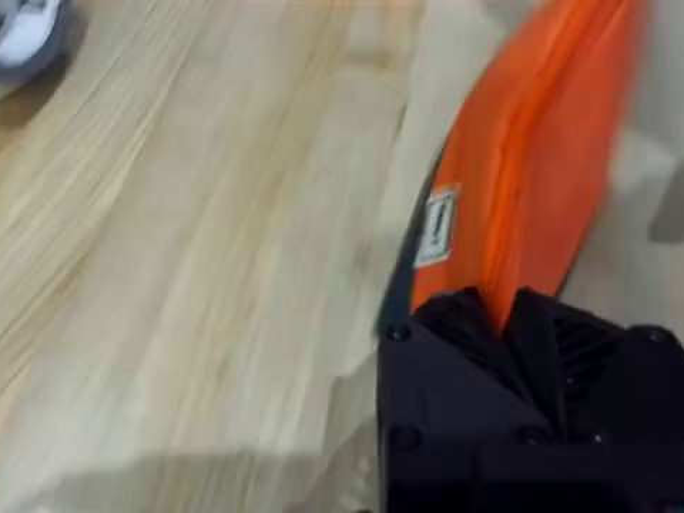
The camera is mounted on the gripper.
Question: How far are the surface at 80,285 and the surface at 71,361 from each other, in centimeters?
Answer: around 3.7 cm

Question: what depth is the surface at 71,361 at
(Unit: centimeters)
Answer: around 24.2 cm

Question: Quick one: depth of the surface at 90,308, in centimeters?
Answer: around 25.3 cm

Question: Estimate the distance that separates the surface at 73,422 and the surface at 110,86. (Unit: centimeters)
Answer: around 19.0 cm

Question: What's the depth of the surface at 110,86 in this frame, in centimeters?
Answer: around 31.1 cm

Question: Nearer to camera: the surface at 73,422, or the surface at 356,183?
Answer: the surface at 73,422

